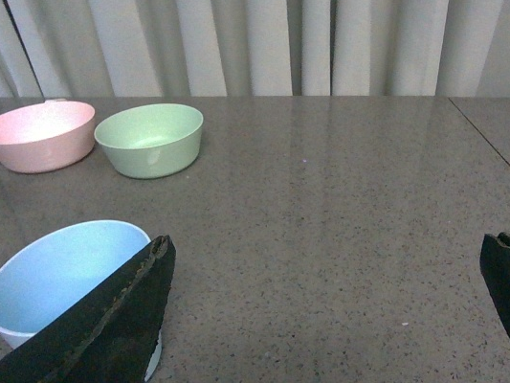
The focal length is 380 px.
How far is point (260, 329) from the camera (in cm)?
25.7
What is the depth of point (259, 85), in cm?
64.5
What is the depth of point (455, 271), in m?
0.30
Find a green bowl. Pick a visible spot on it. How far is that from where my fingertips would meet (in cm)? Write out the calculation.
Where the fingertips would meet: pixel (316, 243), depth ≈ 10.0 cm
Green bowl: pixel (159, 148), depth ≈ 39.4 cm
Forward = object depth - fingertip depth = 39.4 - 10.0 = 29.4 cm
Right of the fingertips ≈ -14.0 cm
Down from the fingertips ≈ -3.2 cm
Total distance = √(forward² + right² + down²) = √(29.4² + (-14.0)² + (-3.2)²) = 32.7 cm
